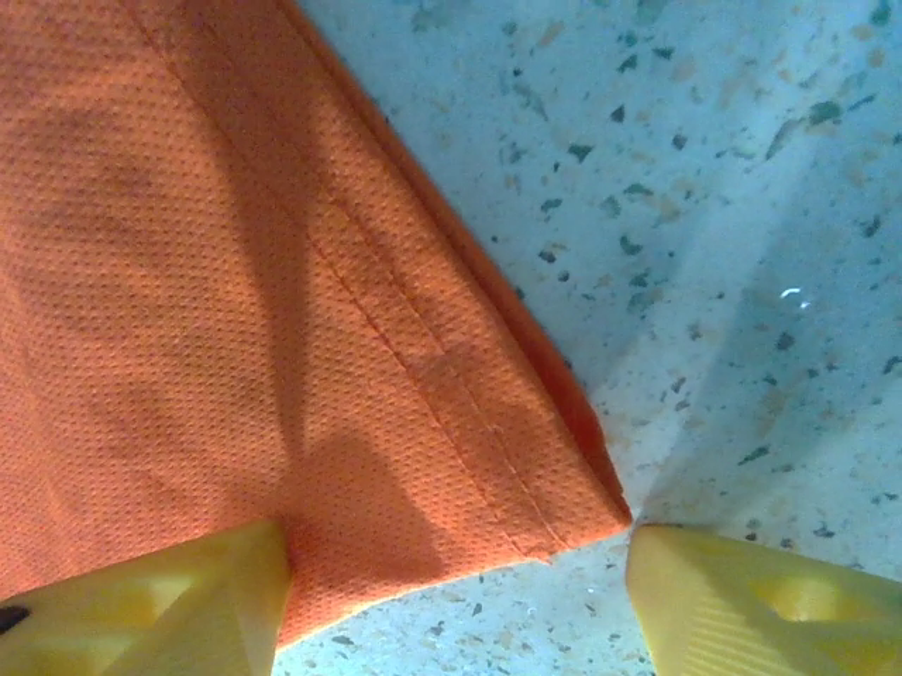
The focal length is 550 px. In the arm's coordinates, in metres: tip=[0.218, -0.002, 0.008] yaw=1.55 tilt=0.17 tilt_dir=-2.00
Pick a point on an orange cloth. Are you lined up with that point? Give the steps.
Orange cloth: pixel (255, 324)
Where the gripper would land: (461, 548)
Error right in the picture ~ -0.031 m
Error up in the picture ~ 0.039 m
Picture right, in the arm's axes = (cos(yaw), sin(yaw)) = (cos(1.55), sin(1.55)) = (0.021, 1.000)
Picture up, in the arm's axes = (-sin(yaw), cos(yaw)) = (-1.000, 0.021)
Move = error right * picture right + error up * picture up = -0.031 * (0.021, 1.000) + 0.039 * (-1.000, 0.021) = (-0.040, -0.030) m
Goal = tip + move = (0.218, -0.002) + (-0.040, -0.030) = (0.178, -0.032) m
Distance to move = sqrt((-0.040)**2 + (-0.030)**2) = 0.050 m
Lined up (within 0.02 m)? 0.050 >= 0.02, so no
